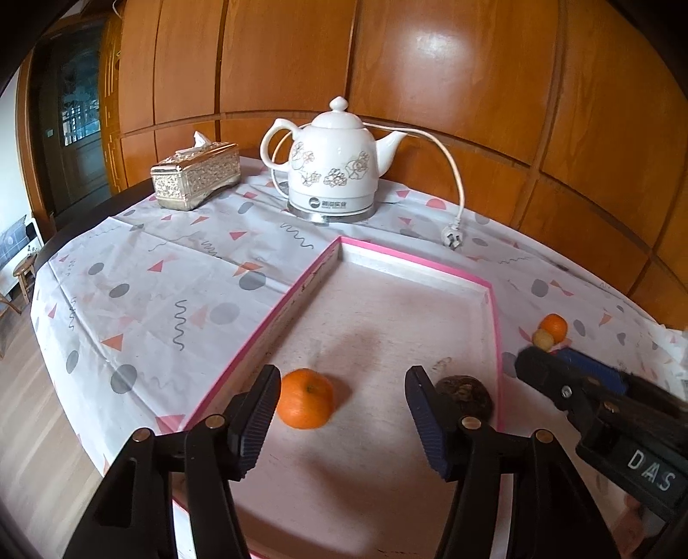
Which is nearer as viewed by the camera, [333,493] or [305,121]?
[333,493]

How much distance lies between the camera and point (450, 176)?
1.432 feet

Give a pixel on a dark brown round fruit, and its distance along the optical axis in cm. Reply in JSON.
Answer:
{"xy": [467, 394], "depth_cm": 16.5}

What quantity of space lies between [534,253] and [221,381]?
540mm

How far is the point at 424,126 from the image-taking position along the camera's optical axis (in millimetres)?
396

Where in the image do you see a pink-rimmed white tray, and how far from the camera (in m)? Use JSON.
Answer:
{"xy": [430, 266], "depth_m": 0.289}

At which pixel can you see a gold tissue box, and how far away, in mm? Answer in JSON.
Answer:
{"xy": [196, 176], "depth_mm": 399}

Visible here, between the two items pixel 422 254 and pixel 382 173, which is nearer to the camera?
pixel 422 254

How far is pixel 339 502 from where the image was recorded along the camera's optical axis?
0.13 meters

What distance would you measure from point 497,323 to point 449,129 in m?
0.38

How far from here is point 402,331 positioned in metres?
0.24

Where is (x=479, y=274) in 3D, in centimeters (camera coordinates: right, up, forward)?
(18.0, 3.3, 30.9)

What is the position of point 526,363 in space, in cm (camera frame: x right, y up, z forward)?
(9.1, -3.2, 10.4)

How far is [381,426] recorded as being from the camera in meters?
0.17

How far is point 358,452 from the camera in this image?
0.507 ft

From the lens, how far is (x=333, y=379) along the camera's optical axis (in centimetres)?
19.6

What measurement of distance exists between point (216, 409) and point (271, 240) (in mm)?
243

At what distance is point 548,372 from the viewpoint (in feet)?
0.28

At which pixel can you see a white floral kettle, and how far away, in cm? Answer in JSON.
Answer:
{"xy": [333, 168], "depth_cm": 34.2}

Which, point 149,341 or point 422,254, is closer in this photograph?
point 149,341

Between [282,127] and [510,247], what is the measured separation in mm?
447
